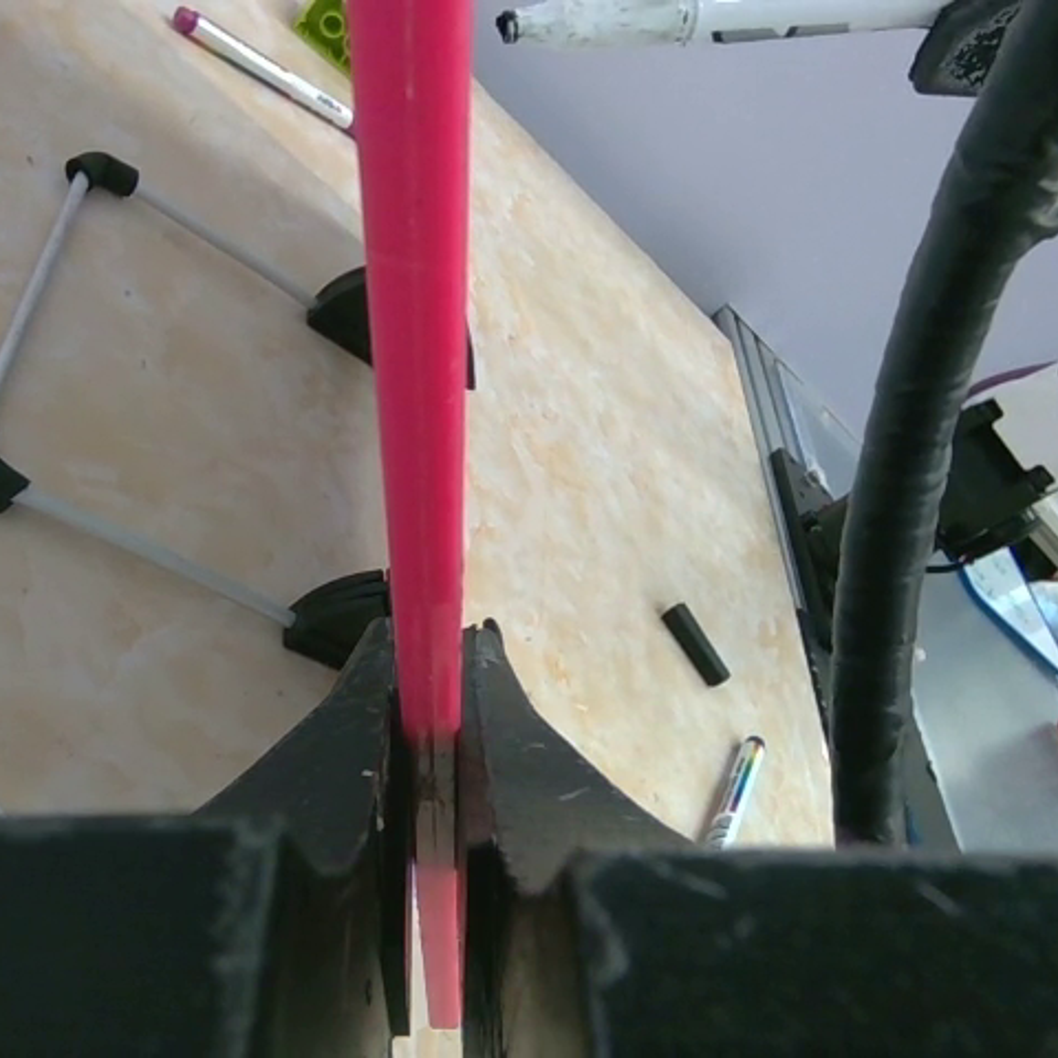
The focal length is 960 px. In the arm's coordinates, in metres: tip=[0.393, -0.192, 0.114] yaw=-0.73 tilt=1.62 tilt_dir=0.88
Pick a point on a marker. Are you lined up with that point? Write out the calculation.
Marker: pixel (232, 56)
Where the gripper would land, going straight down: (144, 870)
Error right in the image: about -0.048 m (as if seen from straight overhead; perspective puts the point's pixel right of the landing spot)
Error up in the image: about 0.382 m
Image right, in the arm's axes = (cos(yaw), sin(yaw)) = (cos(-0.73), sin(-0.73)) = (0.745, -0.667)
Image up, in the arm's axes = (-sin(yaw), cos(yaw)) = (0.667, 0.745)
Move = error right * image right + error up * image up = -0.048 * (0.745, -0.667) + 0.382 * (0.667, 0.745) = (0.219, 0.317) m
Target = tip + move = (0.393, -0.192) + (0.219, 0.317) = (0.612, 0.125) m
Distance to move = sqrt(0.219^2 + 0.317^2) = 0.385 m
Lined up (within 0.02 m)? 0.385 >= 0.02, so no
